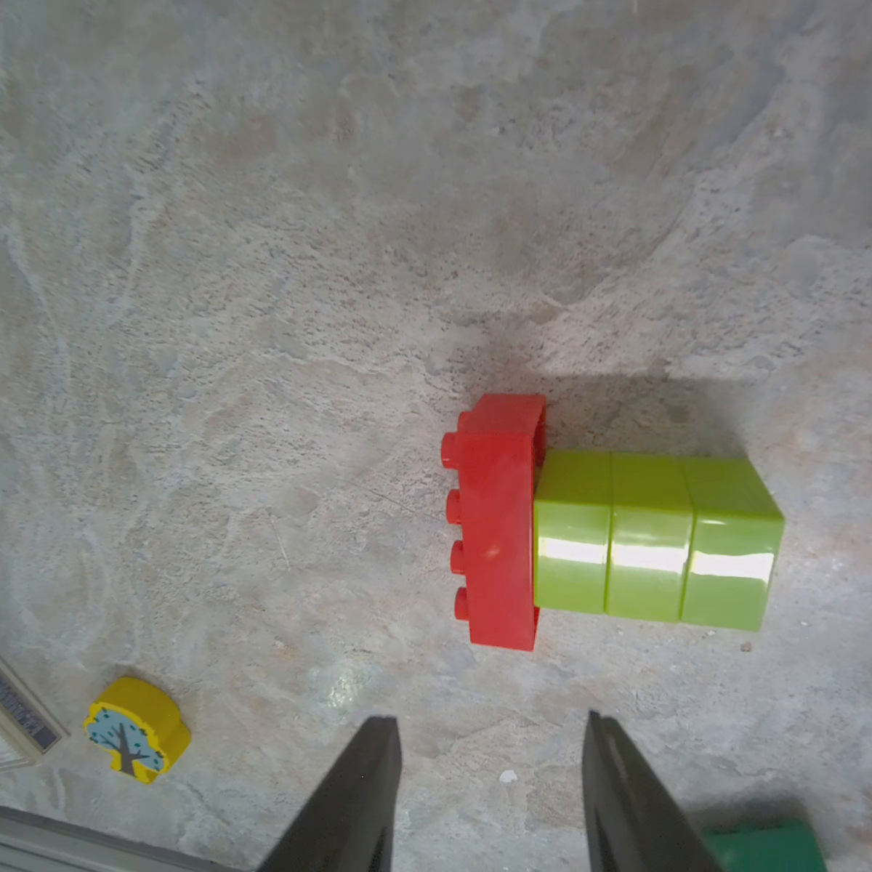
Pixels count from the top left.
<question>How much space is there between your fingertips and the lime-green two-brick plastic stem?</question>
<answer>About 5.5 centimetres</answer>
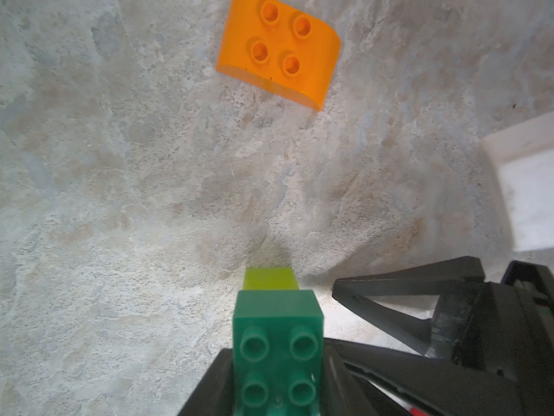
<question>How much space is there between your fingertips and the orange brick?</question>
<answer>About 12.8 centimetres</answer>
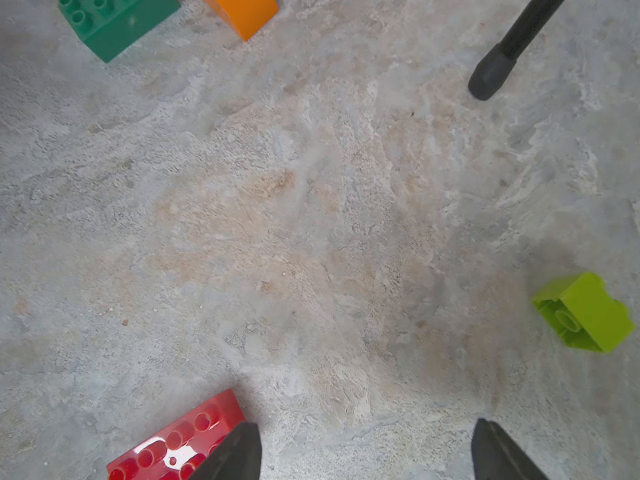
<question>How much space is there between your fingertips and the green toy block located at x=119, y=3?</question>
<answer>About 27.7 centimetres</answer>
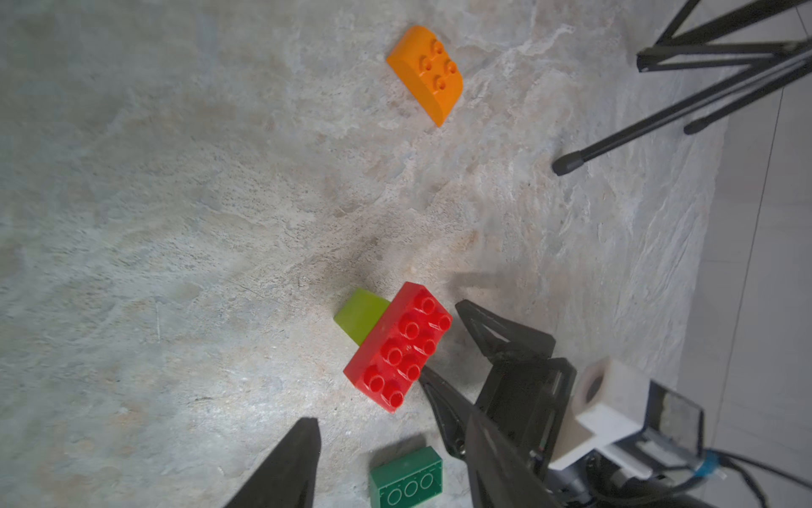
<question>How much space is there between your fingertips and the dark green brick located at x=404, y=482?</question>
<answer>About 18.5 centimetres</answer>
